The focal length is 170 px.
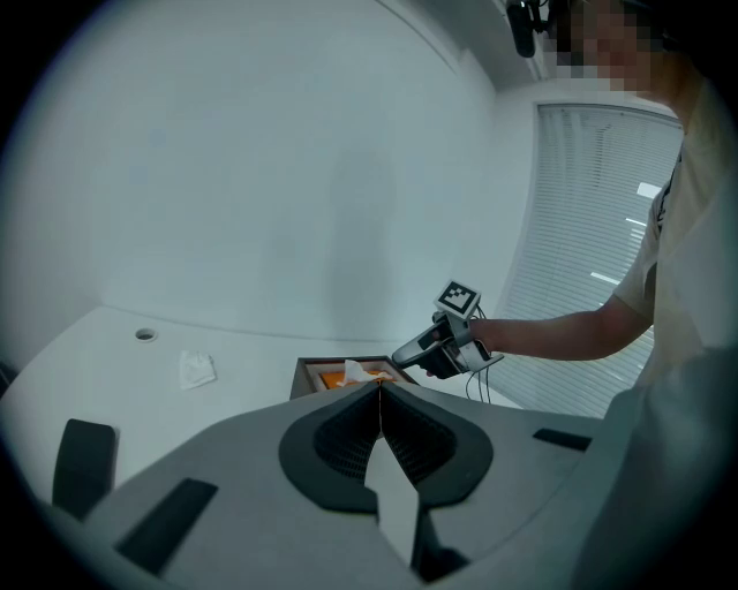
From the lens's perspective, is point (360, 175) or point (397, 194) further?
point (397, 194)

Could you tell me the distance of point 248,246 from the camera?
37.2 centimetres

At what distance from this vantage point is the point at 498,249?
2.408 feet

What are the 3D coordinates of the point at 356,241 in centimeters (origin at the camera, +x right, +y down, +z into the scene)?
(-5.5, -17.1, 53.4)

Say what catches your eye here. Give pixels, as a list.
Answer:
- container [308, 375]

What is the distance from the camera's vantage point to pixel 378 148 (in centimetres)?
46.1

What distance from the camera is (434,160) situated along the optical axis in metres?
0.576

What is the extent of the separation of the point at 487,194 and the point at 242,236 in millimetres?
1073

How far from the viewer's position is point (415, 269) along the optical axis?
0.709 m

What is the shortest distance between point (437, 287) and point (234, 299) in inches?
30.67

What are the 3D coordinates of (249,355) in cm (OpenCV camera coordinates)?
(-30.5, 14.7, 36.3)

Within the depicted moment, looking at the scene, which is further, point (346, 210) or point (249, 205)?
point (346, 210)

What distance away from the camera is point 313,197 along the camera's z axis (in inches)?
16.48

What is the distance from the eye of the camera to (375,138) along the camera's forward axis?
44.4 centimetres

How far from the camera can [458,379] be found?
0.610 meters

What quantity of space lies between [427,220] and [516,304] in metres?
0.561

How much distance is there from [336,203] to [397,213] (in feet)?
0.742

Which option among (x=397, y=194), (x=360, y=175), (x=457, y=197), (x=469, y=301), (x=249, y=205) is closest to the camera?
(x=469, y=301)
